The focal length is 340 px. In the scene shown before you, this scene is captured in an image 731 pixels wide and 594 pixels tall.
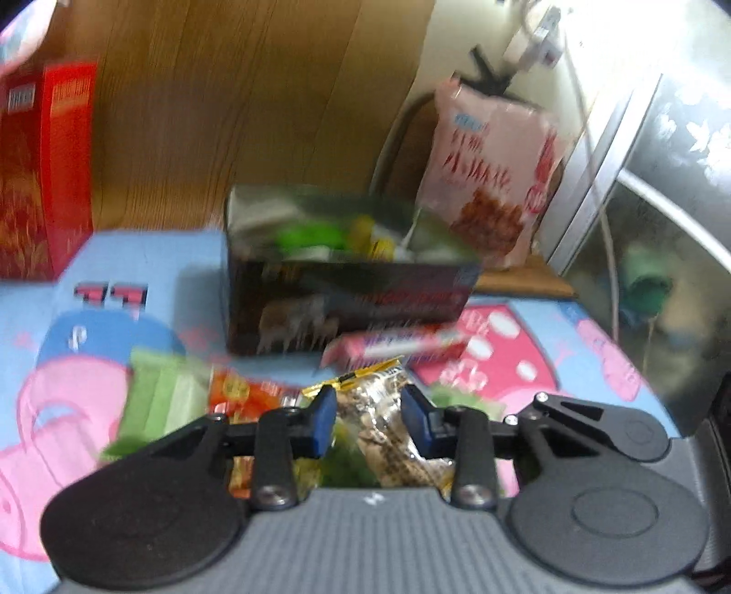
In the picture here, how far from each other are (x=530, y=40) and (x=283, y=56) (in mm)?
316

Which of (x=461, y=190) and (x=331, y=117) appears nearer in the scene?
(x=331, y=117)

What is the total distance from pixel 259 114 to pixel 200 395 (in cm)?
30.3

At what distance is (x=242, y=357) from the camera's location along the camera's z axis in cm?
23.0

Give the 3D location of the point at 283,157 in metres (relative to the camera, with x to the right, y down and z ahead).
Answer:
(-0.109, -0.186, 0.367)

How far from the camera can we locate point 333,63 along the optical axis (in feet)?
0.972

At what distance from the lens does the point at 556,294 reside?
484mm

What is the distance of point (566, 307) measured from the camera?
1.553ft

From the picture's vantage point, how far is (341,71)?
306mm

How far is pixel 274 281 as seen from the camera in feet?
0.656

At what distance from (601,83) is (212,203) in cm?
72.2

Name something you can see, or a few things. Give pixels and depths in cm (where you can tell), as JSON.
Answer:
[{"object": "dark box", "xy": [346, 273], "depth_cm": 21.9}, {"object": "cartoon cloth", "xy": [136, 255], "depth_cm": 27.7}, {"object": "clear nut-snack packet", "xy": [389, 433]}]

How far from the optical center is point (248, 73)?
27.4cm

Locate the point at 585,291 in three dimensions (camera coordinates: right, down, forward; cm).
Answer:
(44.9, -4.6, 62.1)

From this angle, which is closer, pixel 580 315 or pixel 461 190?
pixel 461 190

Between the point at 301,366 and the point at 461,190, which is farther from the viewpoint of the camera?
the point at 461,190

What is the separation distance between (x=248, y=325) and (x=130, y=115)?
0.287 m

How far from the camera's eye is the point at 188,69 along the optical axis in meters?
0.243
